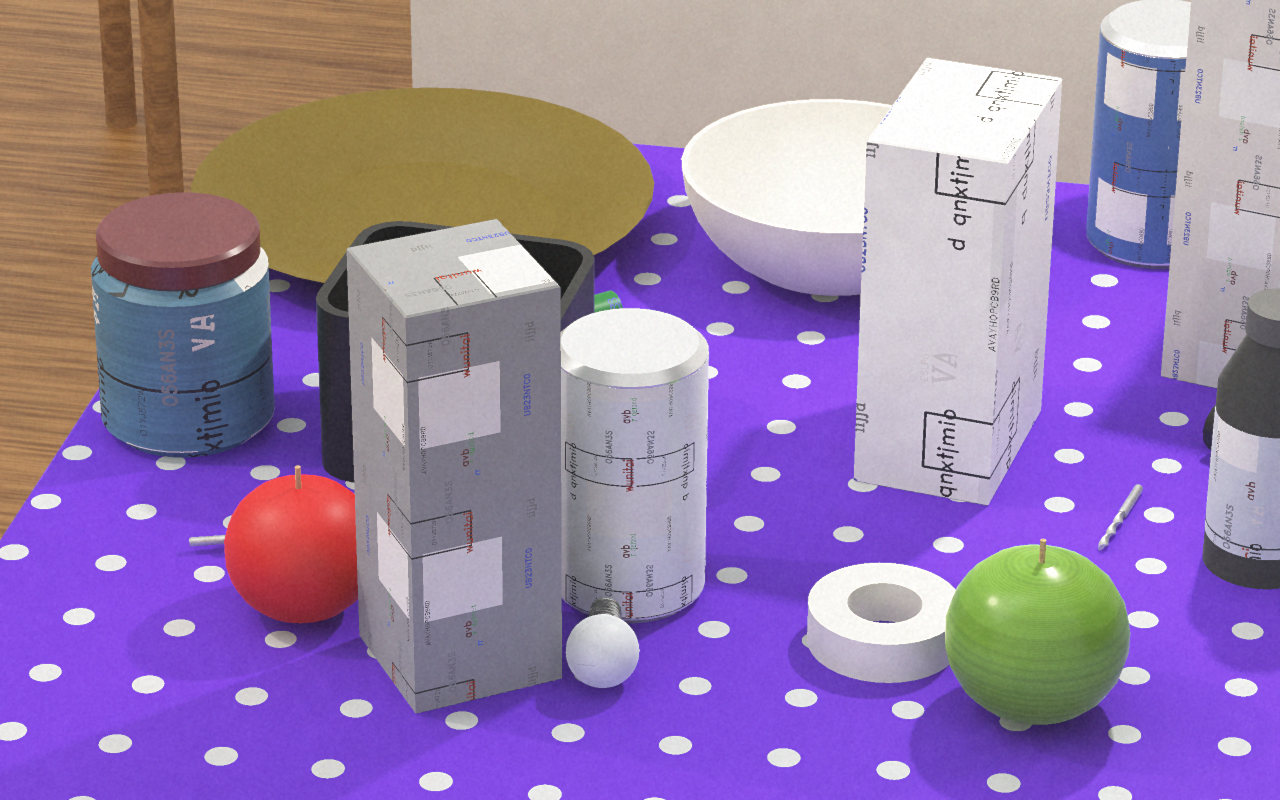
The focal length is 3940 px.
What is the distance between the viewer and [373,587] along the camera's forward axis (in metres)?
1.646

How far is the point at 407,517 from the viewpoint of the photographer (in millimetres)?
1584

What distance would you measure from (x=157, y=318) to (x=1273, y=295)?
494 mm

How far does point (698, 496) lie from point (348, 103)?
0.499 metres

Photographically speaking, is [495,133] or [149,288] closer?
[149,288]

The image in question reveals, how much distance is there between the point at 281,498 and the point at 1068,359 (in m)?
0.432

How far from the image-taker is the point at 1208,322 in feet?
6.099

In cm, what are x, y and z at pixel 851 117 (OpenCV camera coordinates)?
(10.8, -14.5, 202.2)

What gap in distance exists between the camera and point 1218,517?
67.46 inches

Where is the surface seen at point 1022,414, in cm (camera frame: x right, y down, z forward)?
(17.6, 0.7, 181.4)

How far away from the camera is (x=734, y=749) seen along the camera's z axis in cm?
160.7

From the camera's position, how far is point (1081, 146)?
242.3 cm

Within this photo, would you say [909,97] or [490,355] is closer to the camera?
[490,355]

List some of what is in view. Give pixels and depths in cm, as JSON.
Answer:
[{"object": "plate", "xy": [426, 171], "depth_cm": 206.5}]

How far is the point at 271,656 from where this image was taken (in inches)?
65.55

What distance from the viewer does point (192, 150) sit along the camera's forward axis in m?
3.524

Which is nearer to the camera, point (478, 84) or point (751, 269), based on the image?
point (751, 269)

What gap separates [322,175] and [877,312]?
0.417 meters
